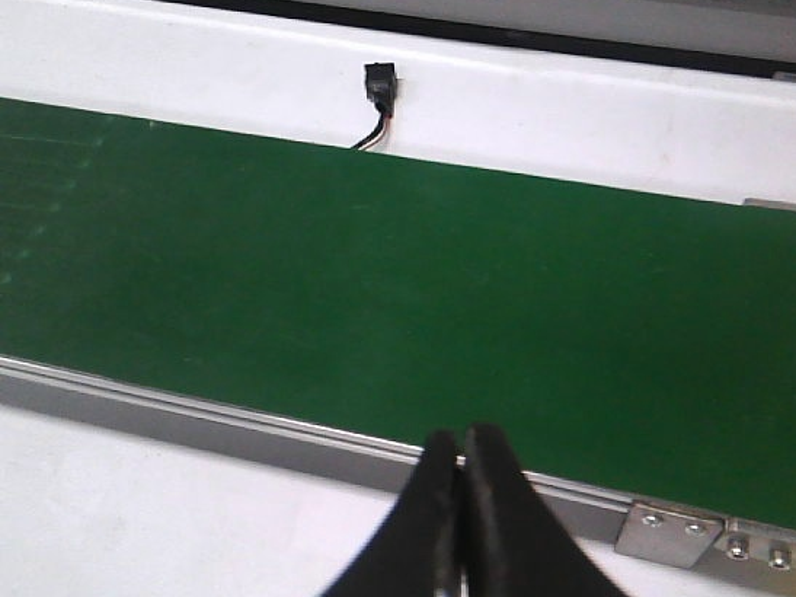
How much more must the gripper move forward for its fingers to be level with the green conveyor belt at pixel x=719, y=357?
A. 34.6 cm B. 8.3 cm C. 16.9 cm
C.
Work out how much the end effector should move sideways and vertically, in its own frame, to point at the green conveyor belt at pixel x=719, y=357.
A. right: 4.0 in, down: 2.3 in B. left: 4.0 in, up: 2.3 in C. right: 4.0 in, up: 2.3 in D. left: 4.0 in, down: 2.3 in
A.
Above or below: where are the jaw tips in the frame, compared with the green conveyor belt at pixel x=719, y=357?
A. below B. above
A.
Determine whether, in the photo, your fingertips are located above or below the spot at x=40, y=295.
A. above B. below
B.
